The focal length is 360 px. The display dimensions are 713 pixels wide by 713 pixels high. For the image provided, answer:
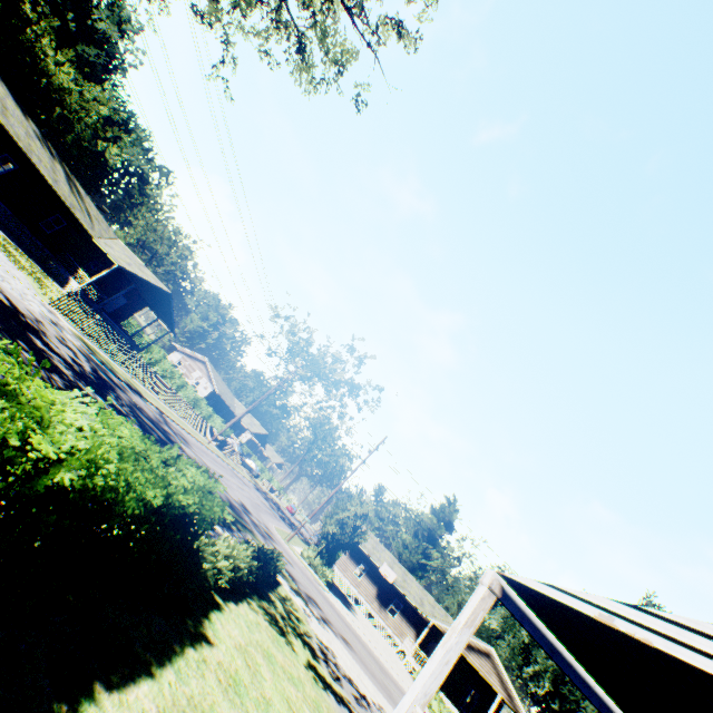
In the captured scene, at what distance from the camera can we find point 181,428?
86.4ft

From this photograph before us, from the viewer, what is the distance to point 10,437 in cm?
234

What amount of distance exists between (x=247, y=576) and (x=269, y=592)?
10.6 ft

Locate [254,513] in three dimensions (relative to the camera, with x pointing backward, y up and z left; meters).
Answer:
(-25.19, -11.06, 7.20)

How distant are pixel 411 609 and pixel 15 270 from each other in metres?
43.8

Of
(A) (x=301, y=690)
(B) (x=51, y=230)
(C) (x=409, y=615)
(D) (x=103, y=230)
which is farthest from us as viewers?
(C) (x=409, y=615)

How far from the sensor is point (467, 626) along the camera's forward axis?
6.11 m

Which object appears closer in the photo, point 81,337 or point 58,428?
point 58,428

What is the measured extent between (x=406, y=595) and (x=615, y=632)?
131ft

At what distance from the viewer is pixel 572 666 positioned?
652 cm

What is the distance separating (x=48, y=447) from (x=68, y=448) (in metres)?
0.47

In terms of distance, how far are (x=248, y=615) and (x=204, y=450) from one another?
835 inches

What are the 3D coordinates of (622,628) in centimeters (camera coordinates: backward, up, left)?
(-432, -330, -322)

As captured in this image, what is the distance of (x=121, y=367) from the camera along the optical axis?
23188 mm

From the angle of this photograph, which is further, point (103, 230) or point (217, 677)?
point (103, 230)

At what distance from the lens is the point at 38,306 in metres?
15.5

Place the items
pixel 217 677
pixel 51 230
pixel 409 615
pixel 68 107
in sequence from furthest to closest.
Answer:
pixel 68 107 > pixel 409 615 > pixel 51 230 > pixel 217 677

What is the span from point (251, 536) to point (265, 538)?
4446 mm

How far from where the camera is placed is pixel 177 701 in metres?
4.62

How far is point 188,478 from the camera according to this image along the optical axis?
5707 mm

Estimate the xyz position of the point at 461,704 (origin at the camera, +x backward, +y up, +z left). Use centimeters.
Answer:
(-4028, -3934, -1190)

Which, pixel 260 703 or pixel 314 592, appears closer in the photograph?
pixel 260 703

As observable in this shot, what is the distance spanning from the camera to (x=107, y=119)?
214ft
